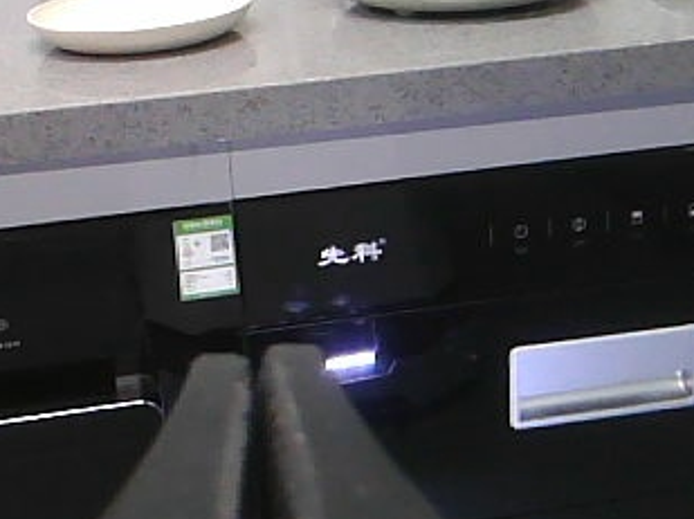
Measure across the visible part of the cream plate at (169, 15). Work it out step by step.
Physical size: about 17.4 cm
Opposite edges: (37, 28), (245, 9)
Apparent size = sqrt((245 - 37)^2 + (28 - 9)^2) = 209 px
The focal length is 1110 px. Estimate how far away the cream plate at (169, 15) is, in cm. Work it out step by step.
Distance = focal length * physical size / apparent size = 1110 * 17.4 / 209 = 92.4 cm
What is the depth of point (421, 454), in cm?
92.1
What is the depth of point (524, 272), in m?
0.88
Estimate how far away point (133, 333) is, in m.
0.87
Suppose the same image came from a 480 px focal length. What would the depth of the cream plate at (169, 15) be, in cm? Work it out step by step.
Distance = focal length * physical size / apparent size = 480 * 17.4 / 209 = 40.0 cm
